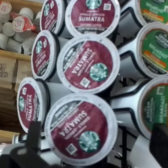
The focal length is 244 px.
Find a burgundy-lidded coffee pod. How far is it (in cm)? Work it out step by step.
Location: (80, 130)
Edges: (81, 93), (81, 166)
Apparent span = 166 - 93 = 73 px
True span ≈ 5.2 cm
Depth = focal length × true span / apparent span = 244 × 5.2 / 73 = 17.4 cm
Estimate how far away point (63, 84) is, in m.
0.202
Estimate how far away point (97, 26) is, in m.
0.208
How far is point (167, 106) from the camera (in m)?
0.184
